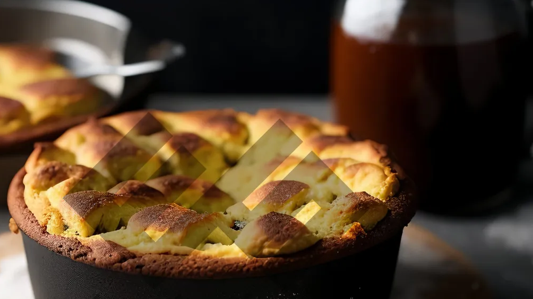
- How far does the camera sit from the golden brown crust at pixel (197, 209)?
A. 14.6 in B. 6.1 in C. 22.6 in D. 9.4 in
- C
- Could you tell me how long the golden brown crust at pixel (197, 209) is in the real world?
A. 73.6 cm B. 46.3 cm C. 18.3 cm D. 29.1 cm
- C
